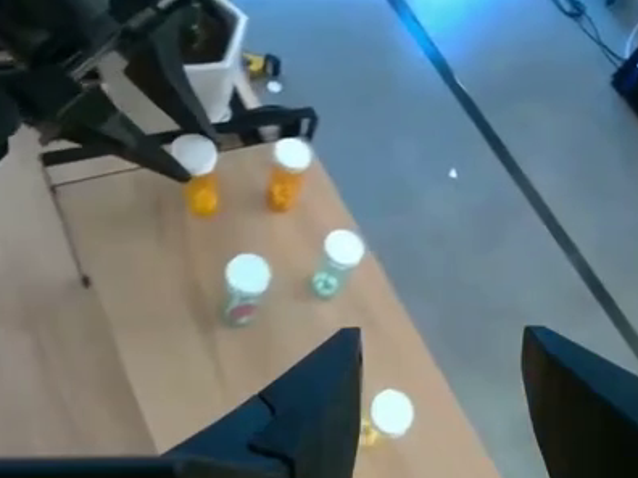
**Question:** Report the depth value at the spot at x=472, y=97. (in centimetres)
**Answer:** approx. 212.3 centimetres

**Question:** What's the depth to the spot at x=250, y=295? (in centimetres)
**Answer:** approx. 32.5 centimetres

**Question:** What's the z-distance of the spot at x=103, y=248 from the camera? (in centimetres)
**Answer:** approx. 38.1 centimetres

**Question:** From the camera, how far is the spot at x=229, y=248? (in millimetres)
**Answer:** approx. 396 millimetres

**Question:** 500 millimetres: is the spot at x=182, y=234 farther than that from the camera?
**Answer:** nope

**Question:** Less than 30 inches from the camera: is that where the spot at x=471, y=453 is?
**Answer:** yep

